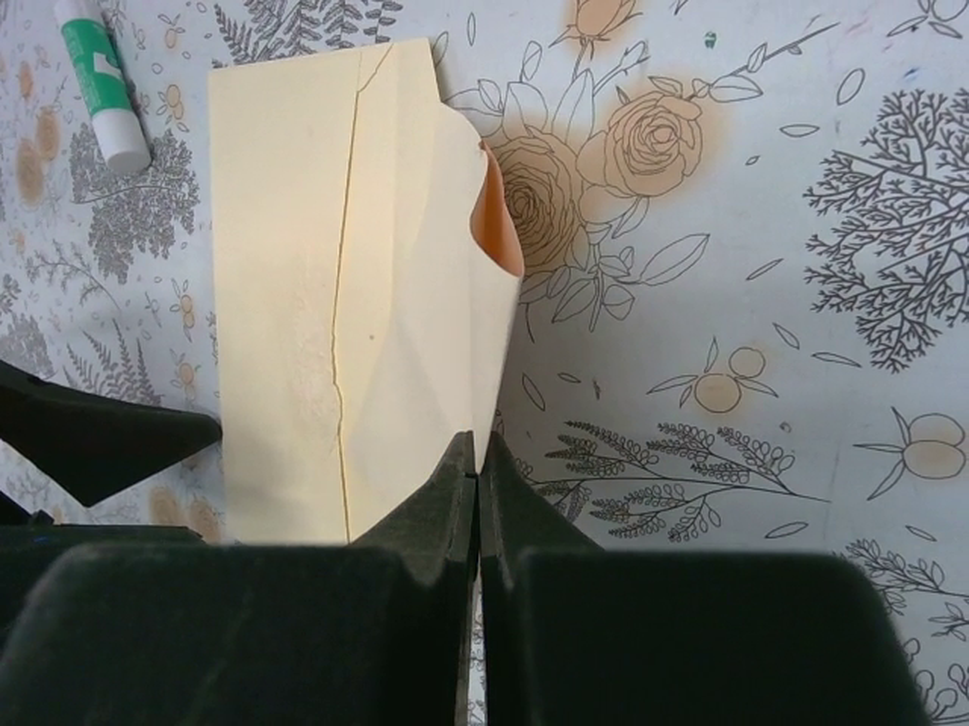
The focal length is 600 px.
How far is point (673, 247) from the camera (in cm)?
15.5
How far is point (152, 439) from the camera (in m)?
0.28
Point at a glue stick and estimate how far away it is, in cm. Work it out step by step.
Position in the image: (115, 124)
Endpoints: (83, 91), (123, 77)
Span in pixels = sqrt((123 - 83)^2 + (91 - 77)^2) = 42 px
Physical span: about 1.9 cm
Depth = focal length * physical span / span in pixels = 600 * 1.9 / 42 = 27.1 cm
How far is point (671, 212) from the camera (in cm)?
15.4
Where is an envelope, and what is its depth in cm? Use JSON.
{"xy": [368, 256], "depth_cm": 21.7}
